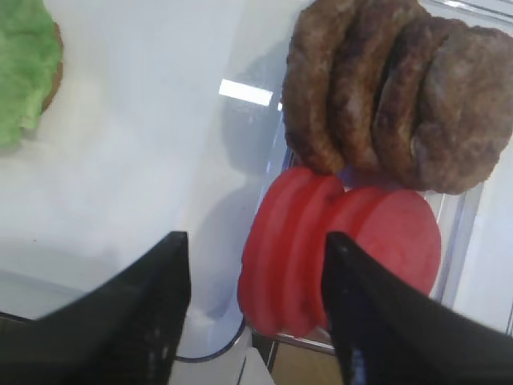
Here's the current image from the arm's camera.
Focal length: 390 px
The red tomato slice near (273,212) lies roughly 4.9 centimetres from the fingertips.
